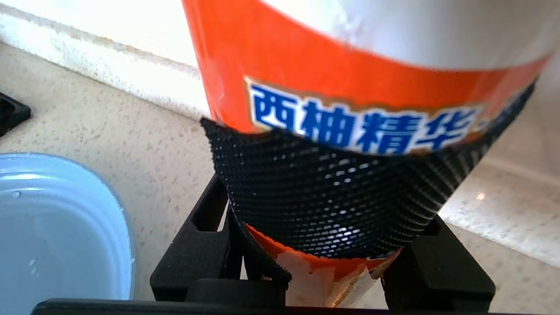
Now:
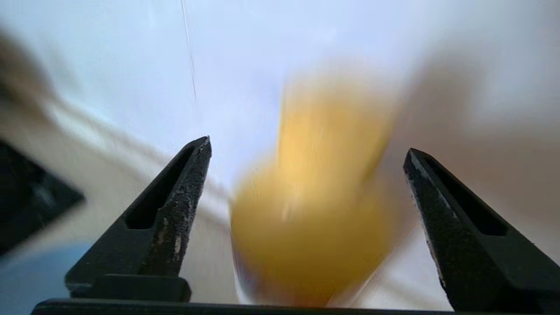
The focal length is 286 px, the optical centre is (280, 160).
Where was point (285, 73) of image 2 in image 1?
out of view
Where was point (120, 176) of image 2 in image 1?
[77, 87]
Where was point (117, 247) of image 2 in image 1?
on the gripper
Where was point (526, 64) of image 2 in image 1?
out of view
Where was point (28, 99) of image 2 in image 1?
out of view
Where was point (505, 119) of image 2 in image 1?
out of view
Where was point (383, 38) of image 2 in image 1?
out of view
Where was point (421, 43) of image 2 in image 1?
out of view
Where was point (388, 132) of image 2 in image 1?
out of view
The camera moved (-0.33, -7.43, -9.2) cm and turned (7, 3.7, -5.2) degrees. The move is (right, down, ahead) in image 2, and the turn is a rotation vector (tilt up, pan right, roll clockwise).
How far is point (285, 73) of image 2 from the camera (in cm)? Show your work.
Same point in image 1: out of view, so can't triangulate
Estimated depth ≈ 19.3 cm
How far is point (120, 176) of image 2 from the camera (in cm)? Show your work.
Same point in image 1: (77, 87)
Lens distortion: small
Corrected for the turn = (77, 87) rotated by (-7, -3.7, 5.2) degrees = (60, 102)
Shift in y = 102 - 176 = -74 px
Pixels from centre = 102 - 160 = -58 px
Depth = (focal length × move down - pixels from centre × move ahead) / shift = (286 × (-7.43) - (-58) × (-9.2)) / (-74) = (-2124.98 - 533.6) / (-74) = -2658.58 / (-74) = 35.9 cm
